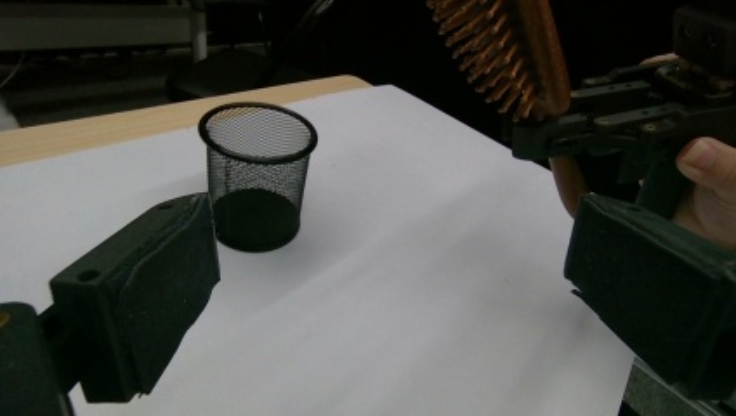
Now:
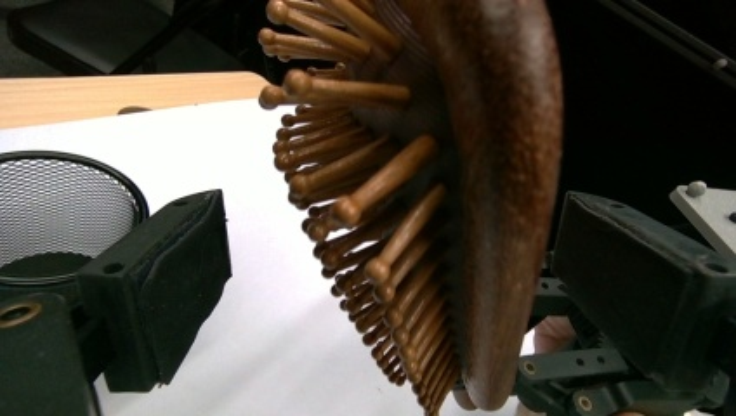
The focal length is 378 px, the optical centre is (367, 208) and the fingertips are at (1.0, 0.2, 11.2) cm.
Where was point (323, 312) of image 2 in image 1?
[456, 208]
